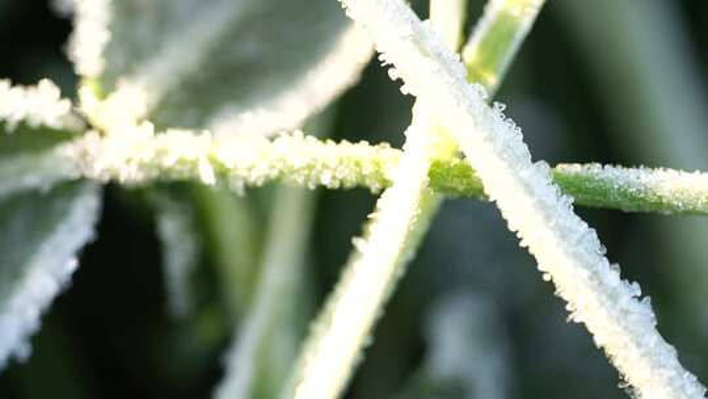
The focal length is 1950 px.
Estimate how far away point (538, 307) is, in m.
0.153
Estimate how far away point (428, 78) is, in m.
0.099
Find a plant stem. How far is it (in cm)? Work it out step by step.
Pixel: (331, 169)
Endpoints: (5, 159), (703, 185)
Apparent span = sqrt((703 - 5)^2 + (185 - 159)^2) = 698 px
Real span: about 3.9 cm
Distance from the camera = focal length * real span / apparent span = 1950 * 3.9 / 698 = 10.9 cm
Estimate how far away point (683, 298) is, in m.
0.151
